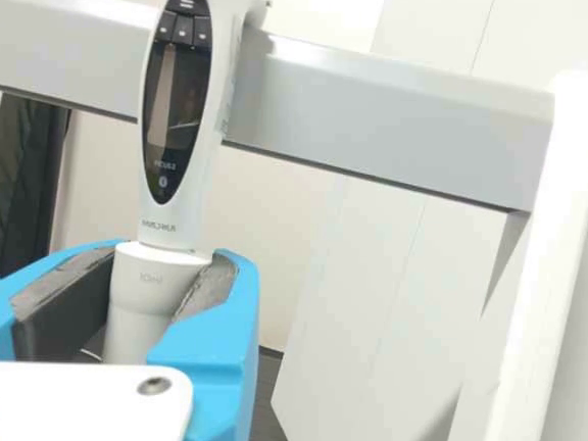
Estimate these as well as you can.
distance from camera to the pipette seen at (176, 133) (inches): 4.6
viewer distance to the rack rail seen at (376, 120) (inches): 7.2
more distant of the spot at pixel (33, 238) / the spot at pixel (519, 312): spot at pixel (33, 238)
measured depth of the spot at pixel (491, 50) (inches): 11.2
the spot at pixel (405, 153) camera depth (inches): 7.2
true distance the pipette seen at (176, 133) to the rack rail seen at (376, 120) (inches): 3.7
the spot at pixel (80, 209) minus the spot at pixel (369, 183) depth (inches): 26.5
